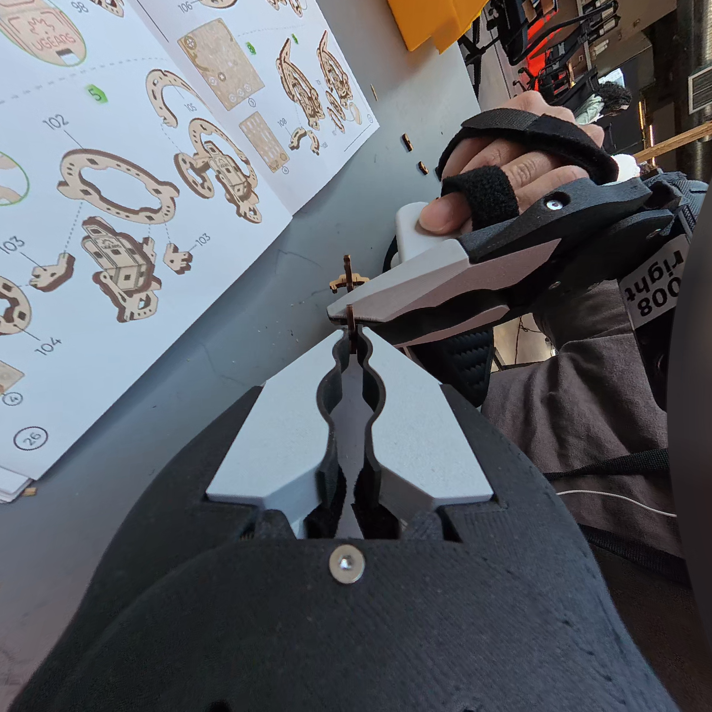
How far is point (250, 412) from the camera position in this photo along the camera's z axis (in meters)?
0.09

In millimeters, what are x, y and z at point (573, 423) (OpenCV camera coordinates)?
(191, 59, 262)

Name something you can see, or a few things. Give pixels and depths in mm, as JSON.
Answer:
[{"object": "open instruction booklet", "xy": [135, 193], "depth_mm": 99}, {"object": "thin dark wooden strip", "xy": [350, 327], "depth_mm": 134}, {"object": "grey table", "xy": [239, 346], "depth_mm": 134}]

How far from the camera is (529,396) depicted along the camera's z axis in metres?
0.30

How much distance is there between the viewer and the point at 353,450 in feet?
0.59

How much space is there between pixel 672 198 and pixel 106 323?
218 millimetres

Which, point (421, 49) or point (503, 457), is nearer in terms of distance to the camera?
point (503, 457)

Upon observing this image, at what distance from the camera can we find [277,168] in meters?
0.16

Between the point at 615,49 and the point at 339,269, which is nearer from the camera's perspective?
the point at 339,269

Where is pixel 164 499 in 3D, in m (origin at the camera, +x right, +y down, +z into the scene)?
(-0.041, 0.031, 0.064)

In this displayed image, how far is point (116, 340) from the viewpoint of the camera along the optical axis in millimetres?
95

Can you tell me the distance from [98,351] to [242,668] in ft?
0.31

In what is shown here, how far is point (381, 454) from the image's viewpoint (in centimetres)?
7.3

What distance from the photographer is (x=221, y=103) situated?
0.452ft

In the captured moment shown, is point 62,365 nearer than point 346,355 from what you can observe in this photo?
Yes

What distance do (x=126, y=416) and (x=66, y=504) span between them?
28 mm

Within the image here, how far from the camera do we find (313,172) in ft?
0.55

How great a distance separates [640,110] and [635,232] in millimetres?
6926
